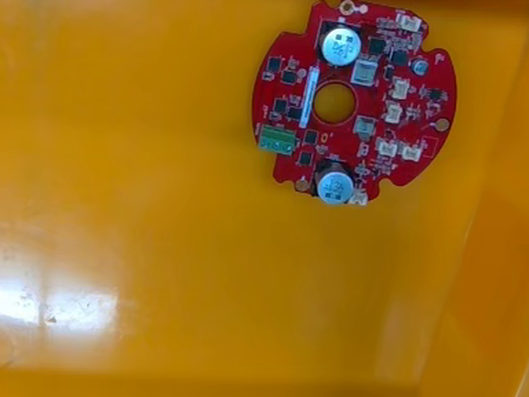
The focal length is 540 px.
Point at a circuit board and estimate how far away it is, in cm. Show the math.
Location: (404, 104)
Edge pixels: (337, 203), (371, 3)
Span in the image = √((371 - 337)² + (203 - 3)²) = 203 px
Physical span ≈ 8.8 cm
Depth = focal length · physical span / span in the image = 540 · 8.8 / 203 = 23.4 cm
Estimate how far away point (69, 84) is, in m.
0.25
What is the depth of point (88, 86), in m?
0.25
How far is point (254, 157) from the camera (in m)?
0.26
